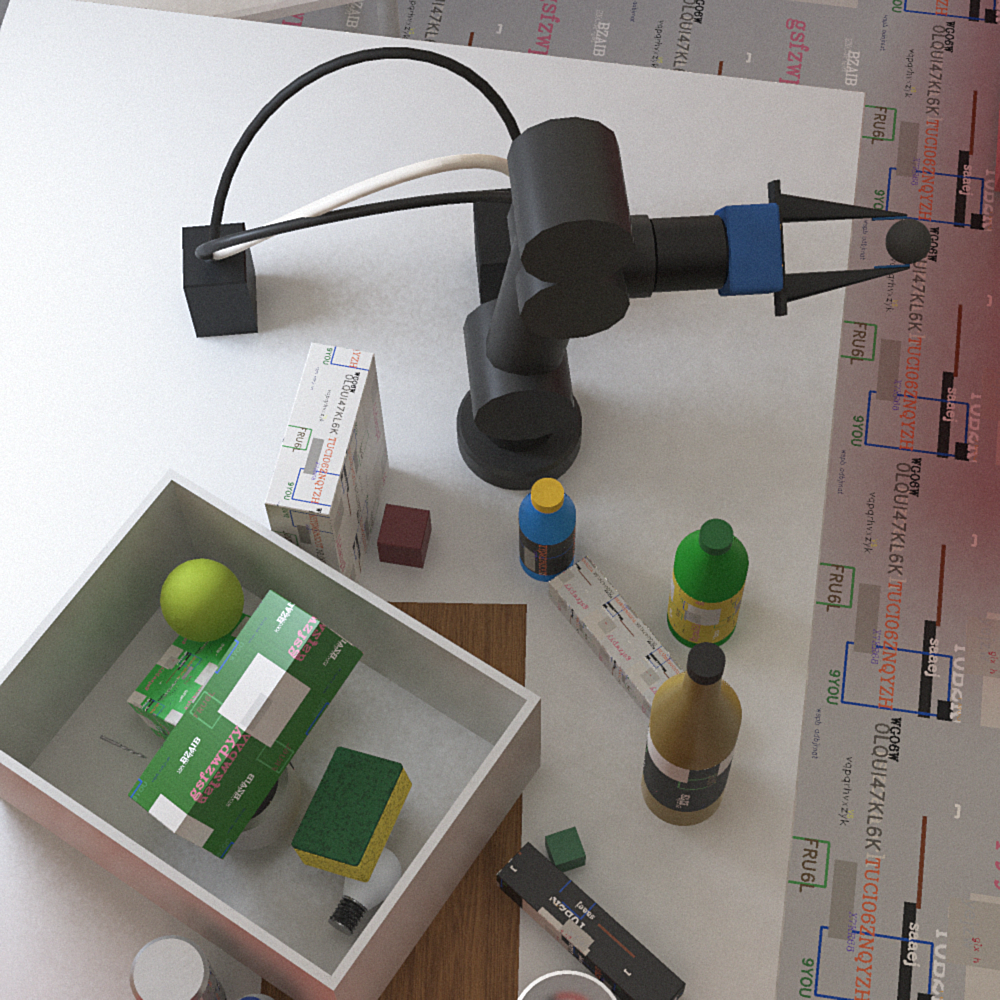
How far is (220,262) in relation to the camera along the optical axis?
6.778 feet

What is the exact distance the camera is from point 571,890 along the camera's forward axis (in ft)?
6.02

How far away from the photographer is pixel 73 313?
2.16 meters

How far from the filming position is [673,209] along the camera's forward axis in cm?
220.4

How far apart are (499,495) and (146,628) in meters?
0.36

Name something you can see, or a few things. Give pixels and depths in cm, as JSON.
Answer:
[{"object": "cube", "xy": [565, 849], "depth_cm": 185.9}]

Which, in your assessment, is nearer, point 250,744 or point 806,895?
point 250,744

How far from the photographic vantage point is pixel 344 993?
1703 mm

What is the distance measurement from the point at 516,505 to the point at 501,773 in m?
0.34

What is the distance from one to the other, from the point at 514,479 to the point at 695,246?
34.8cm

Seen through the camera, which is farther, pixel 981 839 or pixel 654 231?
pixel 981 839

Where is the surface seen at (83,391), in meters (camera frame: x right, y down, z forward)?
(-0.421, -0.110, 2.114)

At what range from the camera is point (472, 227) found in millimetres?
2197

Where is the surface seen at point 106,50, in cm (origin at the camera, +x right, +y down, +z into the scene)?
(-43.5, -49.7, 231.1)

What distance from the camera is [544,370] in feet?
6.24

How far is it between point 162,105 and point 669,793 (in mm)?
968

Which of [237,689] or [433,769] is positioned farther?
[433,769]

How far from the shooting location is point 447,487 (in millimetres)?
2058
